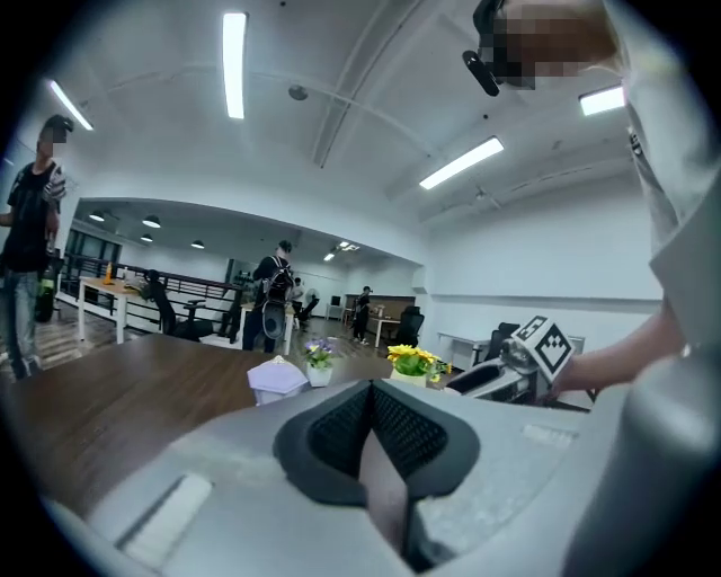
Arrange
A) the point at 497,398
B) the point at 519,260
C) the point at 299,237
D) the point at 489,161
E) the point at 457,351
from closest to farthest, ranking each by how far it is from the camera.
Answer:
the point at 497,398
the point at 489,161
the point at 519,260
the point at 457,351
the point at 299,237

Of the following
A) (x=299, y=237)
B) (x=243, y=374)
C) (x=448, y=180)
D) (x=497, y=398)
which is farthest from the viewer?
(x=299, y=237)

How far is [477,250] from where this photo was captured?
2.68 m

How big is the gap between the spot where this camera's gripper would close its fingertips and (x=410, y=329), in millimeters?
3067

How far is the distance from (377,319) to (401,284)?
3.706ft

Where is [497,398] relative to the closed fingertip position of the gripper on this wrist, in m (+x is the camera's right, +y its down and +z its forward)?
(0.171, 0.089, 0.061)

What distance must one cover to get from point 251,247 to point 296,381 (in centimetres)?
537.5

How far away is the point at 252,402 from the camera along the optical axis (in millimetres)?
324

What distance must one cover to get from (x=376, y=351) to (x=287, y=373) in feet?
12.20

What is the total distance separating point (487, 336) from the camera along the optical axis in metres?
2.43

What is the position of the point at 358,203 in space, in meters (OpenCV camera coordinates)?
(-0.108, -1.671, 2.959)

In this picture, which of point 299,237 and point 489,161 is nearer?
point 489,161

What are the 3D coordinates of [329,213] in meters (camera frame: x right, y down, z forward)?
(-0.605, -1.364, 2.738)

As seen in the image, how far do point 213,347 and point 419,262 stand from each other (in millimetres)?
3622

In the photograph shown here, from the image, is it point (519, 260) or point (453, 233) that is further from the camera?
point (453, 233)

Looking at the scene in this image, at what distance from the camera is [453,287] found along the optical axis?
307.8cm

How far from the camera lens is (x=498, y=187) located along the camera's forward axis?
77.36 inches

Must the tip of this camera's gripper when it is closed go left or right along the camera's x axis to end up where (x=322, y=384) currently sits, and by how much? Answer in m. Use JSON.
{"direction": "left", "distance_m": 0.138}

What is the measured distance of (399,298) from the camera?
4490mm

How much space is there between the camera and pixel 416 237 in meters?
3.52

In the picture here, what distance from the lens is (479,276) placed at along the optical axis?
2623 mm

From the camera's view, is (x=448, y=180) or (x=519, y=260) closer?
(x=519, y=260)

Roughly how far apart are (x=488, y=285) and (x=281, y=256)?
124.91 inches

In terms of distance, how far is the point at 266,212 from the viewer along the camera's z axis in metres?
2.30

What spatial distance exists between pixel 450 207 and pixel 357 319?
321.5 centimetres

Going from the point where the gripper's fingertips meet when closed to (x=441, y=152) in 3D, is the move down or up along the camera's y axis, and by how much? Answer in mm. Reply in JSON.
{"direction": "up", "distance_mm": 2085}

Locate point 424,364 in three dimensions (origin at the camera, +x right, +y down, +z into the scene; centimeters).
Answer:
(19.1, 23.1, 50.3)
